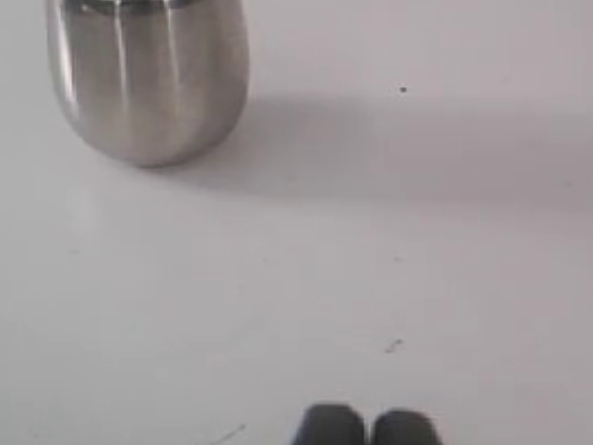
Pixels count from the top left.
farthest of the spot at <248, 288> and the spot at <299, 25> ... The spot at <299, 25>
line length the spot at <275, 241> to the spot at <223, 232> ... 2.0 cm
closer: the spot at <275, 374> or the spot at <223, 232> ... The spot at <275, 374>
the spot at <259, 257> z-depth ... 39.6 cm
the spot at <275, 241> camera depth ... 40.2 cm
